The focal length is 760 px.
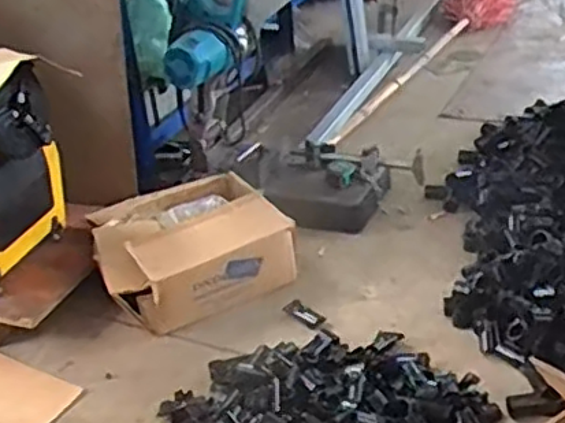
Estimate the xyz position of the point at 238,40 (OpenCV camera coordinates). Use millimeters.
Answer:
(-101, -387, 1764)

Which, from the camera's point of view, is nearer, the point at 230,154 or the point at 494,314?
the point at 494,314

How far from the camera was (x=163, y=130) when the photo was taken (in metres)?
2.049

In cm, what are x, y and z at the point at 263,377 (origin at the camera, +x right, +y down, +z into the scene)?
(-3.0, 26.3, 119.4)

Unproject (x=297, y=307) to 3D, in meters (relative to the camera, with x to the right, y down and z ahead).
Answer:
(0.028, 0.181, 1.437)

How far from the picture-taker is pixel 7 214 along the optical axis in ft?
4.846

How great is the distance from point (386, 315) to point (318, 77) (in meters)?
1.380

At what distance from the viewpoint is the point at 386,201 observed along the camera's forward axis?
180.8 cm

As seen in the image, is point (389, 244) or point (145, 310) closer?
point (145, 310)

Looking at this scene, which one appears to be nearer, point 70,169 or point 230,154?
point 70,169

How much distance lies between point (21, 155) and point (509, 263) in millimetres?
919

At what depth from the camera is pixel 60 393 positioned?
1.284 metres

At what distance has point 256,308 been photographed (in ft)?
4.749

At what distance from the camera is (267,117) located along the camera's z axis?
2.444 metres

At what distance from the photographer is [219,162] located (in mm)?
1967

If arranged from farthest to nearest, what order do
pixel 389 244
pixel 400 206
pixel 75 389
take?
pixel 400 206 → pixel 389 244 → pixel 75 389

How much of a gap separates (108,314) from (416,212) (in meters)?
0.774

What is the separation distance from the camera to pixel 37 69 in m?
1.406

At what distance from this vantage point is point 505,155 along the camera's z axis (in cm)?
183.8

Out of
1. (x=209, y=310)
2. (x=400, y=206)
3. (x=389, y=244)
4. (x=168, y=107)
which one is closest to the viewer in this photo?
(x=209, y=310)

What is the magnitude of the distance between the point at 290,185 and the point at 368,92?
2.231 feet

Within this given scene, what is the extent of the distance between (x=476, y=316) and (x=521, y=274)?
11.7 cm

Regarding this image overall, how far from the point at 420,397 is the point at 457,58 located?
181.1 cm
